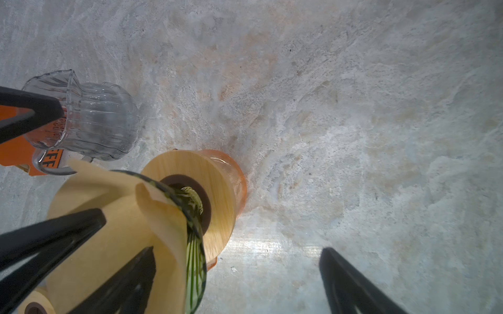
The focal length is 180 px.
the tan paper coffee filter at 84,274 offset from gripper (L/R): Left 92 millimetres
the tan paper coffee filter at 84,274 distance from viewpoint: 107 millimetres
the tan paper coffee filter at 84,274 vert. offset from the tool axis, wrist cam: Down 20 millimetres
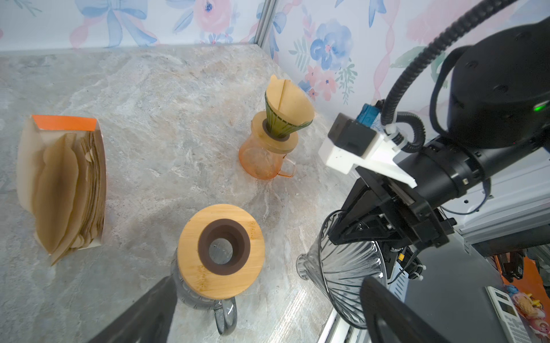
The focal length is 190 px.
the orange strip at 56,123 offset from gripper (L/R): Left 240 millimetres
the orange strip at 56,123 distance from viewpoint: 218 millimetres
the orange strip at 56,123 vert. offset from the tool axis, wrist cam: Up 40 millimetres
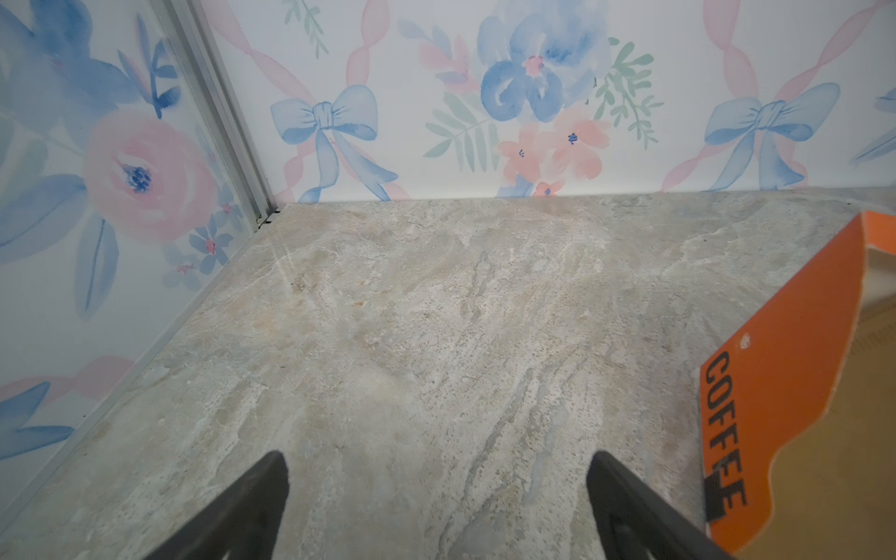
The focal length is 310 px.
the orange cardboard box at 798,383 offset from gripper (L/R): Right 147 millimetres
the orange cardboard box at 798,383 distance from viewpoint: 127 millimetres
